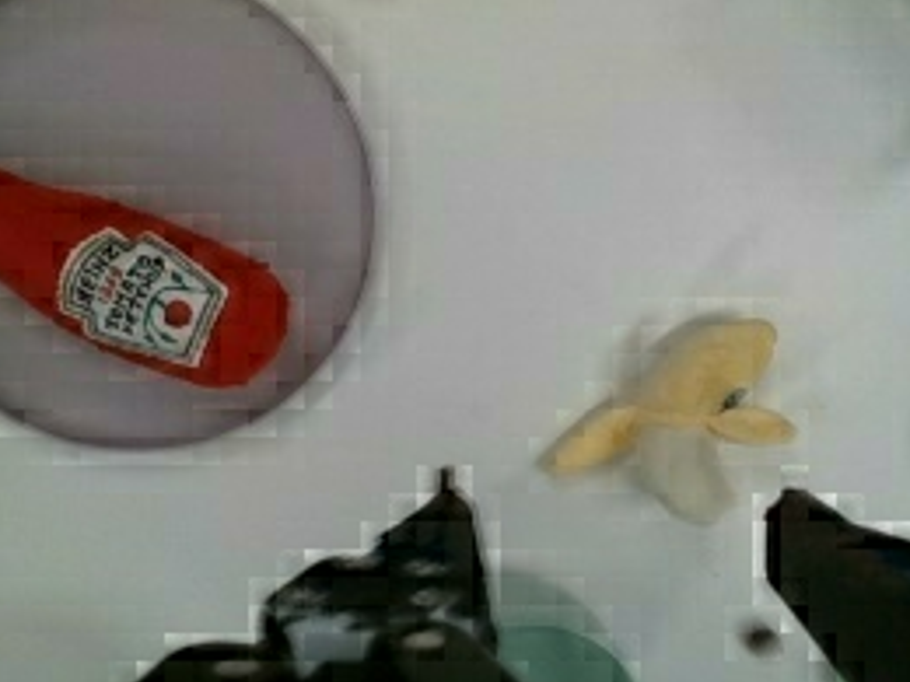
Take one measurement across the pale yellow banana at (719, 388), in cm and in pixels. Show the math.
True size ≈ 11.0 cm
Opposite edges: (632, 481), (776, 329)
Apparent size = √((776 − 632)² + (481 − 329)²) = 209 px
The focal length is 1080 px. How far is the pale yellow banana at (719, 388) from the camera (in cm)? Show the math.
Distance = focal length × true size / apparent size = 1080 × 11.0 / 209 = 56.8 cm
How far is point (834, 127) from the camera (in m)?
0.58
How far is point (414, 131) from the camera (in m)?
0.58
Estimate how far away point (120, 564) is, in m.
0.57
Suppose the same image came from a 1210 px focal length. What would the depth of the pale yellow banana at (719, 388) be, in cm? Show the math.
Distance = focal length × true size / apparent size = 1210 × 11.0 / 209 = 63.7 cm
